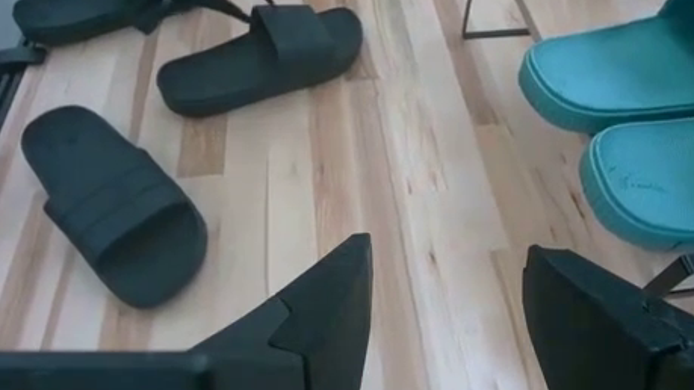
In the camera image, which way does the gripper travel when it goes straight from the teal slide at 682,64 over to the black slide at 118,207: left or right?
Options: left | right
left
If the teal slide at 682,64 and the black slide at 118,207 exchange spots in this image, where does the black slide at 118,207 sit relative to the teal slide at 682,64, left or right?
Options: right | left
right
